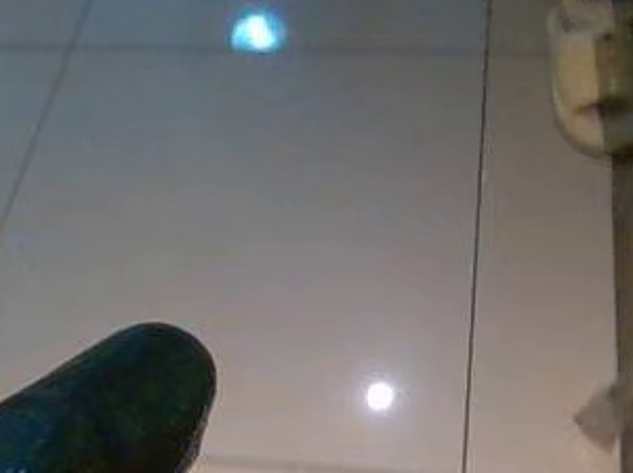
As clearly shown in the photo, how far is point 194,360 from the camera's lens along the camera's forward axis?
0.103 m

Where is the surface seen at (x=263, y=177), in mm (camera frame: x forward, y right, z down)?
(946, -56, -62)

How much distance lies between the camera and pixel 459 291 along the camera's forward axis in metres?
0.853

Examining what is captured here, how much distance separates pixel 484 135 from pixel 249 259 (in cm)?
29.2

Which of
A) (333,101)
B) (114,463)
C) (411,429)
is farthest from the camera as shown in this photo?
(333,101)

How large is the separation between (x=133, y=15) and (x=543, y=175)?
1.788 ft

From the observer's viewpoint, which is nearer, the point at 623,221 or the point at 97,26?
the point at 623,221

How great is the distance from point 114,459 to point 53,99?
101.9 centimetres

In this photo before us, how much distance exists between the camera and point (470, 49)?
1.006 metres

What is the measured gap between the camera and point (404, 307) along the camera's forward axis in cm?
85.1

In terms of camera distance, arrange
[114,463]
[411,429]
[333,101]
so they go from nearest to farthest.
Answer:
[114,463]
[411,429]
[333,101]

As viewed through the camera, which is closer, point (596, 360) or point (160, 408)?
point (160, 408)

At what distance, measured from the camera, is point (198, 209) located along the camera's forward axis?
0.935m

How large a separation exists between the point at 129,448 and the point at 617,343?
79.2cm

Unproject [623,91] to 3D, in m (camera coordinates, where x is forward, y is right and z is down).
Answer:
(0.899, 0.327, -0.154)

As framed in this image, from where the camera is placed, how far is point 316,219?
912 mm

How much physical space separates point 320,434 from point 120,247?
0.301 m

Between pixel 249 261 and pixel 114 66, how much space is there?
0.326 m

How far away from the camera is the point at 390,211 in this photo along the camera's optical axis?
0.906m

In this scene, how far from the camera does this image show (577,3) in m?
0.975

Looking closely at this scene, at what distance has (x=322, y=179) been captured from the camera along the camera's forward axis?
936 mm

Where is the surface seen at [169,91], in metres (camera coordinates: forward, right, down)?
(1.025, -0.169, -0.167)

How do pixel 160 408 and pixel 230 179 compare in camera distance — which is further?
pixel 230 179
